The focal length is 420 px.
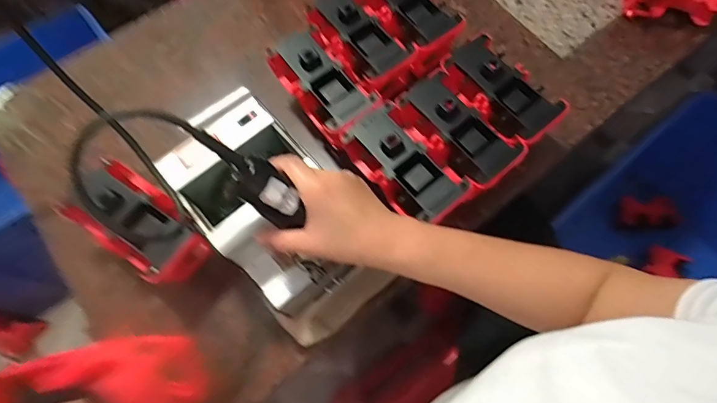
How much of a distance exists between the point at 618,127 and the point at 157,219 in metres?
1.431

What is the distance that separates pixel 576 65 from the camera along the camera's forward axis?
614mm

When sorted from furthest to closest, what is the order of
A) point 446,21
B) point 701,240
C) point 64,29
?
point 64,29 > point 701,240 > point 446,21

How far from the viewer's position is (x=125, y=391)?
0.373 m

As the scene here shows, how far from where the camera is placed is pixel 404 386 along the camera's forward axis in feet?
2.752

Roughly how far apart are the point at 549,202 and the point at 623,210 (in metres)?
0.204

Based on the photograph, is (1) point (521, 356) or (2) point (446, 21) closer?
(1) point (521, 356)

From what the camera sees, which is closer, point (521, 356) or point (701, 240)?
point (521, 356)

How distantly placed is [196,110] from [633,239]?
1.183 meters

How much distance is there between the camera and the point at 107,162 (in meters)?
0.511

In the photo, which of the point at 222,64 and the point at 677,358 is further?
the point at 222,64

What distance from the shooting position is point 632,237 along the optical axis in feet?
3.783

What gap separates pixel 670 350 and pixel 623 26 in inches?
22.83

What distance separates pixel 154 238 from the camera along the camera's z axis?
47.8 centimetres

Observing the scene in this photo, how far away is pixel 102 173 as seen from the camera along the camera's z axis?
1.652 feet

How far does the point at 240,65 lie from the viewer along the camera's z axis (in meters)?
0.655

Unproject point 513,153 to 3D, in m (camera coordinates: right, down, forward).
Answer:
(0.182, -0.057, 0.476)

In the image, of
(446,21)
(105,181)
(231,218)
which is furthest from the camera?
(446,21)

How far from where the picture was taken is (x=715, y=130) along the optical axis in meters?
0.742

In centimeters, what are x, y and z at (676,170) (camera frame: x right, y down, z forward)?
(68.8, -6.6, 84.5)

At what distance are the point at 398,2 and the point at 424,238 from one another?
0.363 m

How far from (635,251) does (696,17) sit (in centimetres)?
76.9

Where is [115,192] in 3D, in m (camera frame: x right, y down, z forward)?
(-0.264, -0.009, 0.489)
